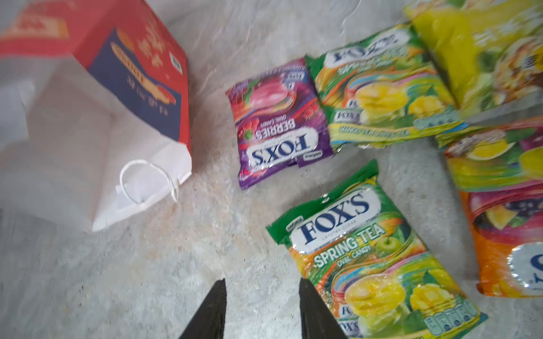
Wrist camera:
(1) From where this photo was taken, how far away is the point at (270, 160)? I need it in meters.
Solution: 0.25 metres, roughly.
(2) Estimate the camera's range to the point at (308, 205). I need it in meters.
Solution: Somewhere near 0.22 metres.
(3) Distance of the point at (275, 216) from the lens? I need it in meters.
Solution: About 0.26 metres.
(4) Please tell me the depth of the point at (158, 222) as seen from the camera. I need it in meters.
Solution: Depth: 0.33 metres.
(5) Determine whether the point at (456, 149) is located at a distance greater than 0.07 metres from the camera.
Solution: yes
